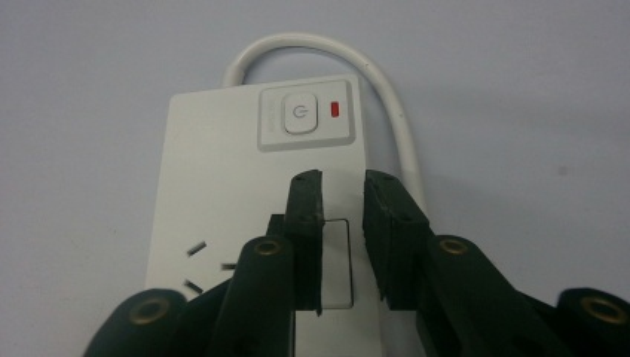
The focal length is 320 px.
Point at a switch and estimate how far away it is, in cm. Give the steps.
Pixel: (300, 101)
Opposite edges: (284, 113), (317, 113)
Size in the image = 317 - 284 = 33 px
True size ~ 1.3 cm
Depth = focal length * true size / size in the image = 320 * 1.3 / 33 = 12.6 cm
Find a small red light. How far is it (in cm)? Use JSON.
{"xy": [335, 103], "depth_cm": 12.9}
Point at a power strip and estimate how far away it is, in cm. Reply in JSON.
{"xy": [253, 134], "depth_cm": 13.2}
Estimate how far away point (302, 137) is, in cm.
12.6
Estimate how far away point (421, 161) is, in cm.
14.3
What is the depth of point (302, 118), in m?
0.128
